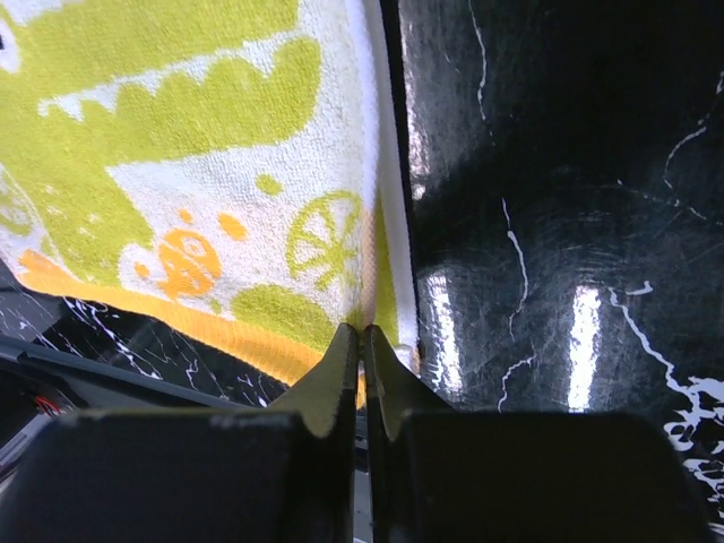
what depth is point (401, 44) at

0.102 m.

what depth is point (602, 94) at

0.093 m.

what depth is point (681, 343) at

0.124 m.

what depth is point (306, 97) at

0.117 m.

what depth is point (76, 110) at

0.155 m.

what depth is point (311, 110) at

0.119 m.

